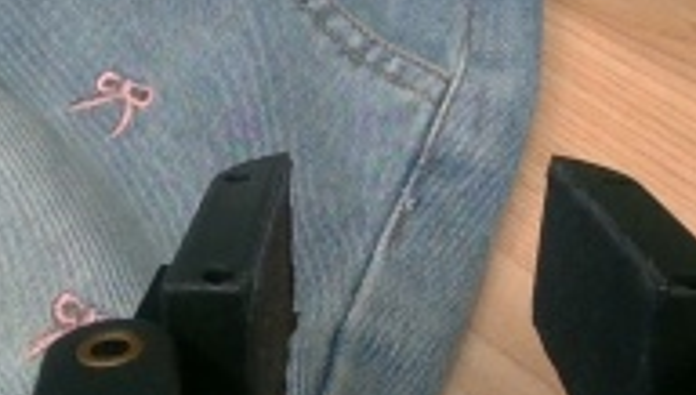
> I need to know: is the spot at pixel <219, 327> over 0.04 m from the camera? Reply YES or NO.
YES
> Along the viewing direction, how far away is the spot at pixel <465, 85> (metres)?
0.190
> Camera-to-spot at pixel <357, 215> range (metres)?
0.173
